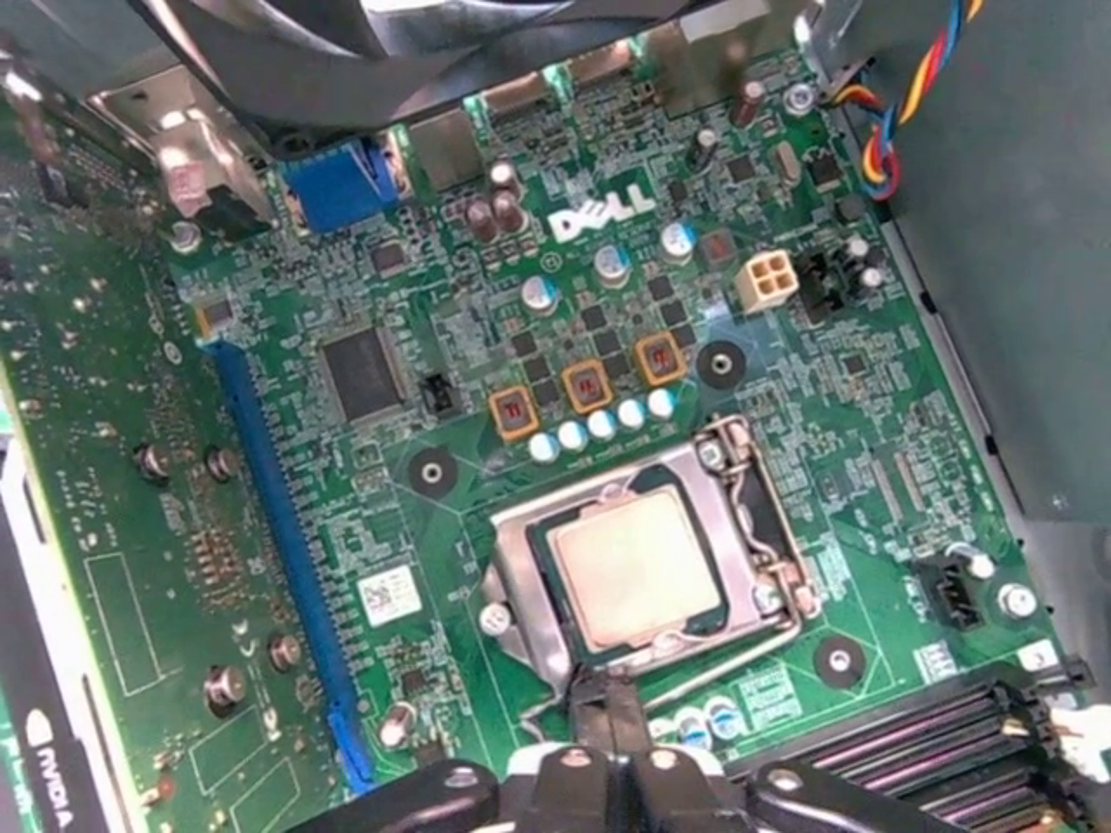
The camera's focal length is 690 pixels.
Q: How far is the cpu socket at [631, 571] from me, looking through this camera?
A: 16.0 centimeters.
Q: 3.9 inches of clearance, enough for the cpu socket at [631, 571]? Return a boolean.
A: True
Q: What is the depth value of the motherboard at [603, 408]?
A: 16.6 centimeters.
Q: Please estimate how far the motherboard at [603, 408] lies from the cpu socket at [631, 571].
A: 3.9 centimeters.
